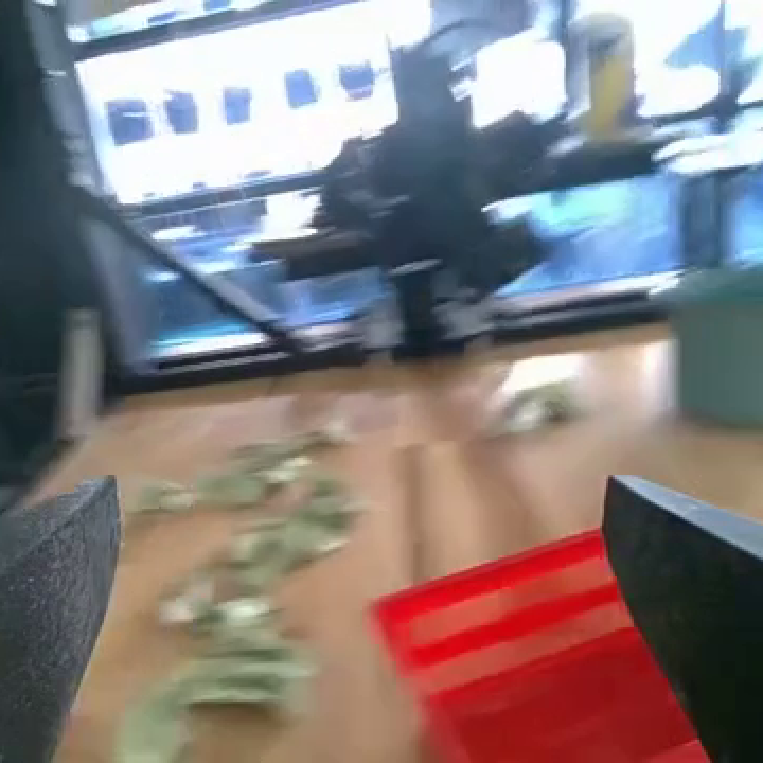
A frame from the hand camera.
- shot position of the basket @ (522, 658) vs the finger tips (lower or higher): lower
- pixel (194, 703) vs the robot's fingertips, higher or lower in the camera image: lower
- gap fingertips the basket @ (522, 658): 24.8 centimeters
